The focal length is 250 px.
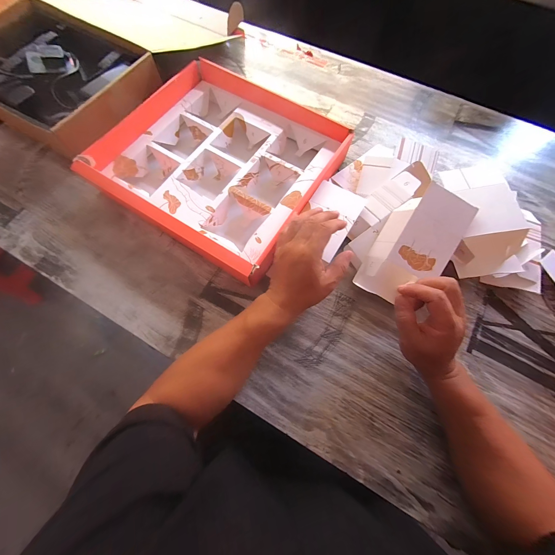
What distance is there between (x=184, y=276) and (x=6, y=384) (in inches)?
51.01

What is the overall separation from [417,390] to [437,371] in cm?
7.4

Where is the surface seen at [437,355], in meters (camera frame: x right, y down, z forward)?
(0.198, 0.096, 0.303)

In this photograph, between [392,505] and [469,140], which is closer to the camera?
[392,505]

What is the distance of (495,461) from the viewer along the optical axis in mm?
290

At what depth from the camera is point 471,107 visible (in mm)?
564

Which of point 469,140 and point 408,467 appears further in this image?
point 469,140

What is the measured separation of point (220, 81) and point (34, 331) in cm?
129.1

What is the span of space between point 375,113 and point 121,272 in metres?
0.632

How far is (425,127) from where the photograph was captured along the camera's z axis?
1.789 ft

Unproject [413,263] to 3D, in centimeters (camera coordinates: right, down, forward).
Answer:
(20.5, -2.1, 36.8)

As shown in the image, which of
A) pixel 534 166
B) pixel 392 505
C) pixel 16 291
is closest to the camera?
pixel 392 505

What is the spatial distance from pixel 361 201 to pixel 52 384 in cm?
140.1

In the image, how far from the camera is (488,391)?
370 mm

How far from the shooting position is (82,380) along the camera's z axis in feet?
3.409

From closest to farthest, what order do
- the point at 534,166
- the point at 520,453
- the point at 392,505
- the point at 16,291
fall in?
the point at 520,453 < the point at 392,505 < the point at 534,166 < the point at 16,291

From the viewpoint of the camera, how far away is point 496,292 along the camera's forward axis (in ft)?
1.379

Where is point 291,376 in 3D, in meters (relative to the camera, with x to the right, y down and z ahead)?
(0.022, 0.153, 0.379)

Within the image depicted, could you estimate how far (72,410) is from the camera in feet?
3.300

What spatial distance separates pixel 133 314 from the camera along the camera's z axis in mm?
404

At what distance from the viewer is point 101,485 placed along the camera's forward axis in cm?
20.3

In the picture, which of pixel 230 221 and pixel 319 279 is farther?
pixel 230 221

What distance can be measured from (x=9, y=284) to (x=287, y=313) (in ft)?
4.376
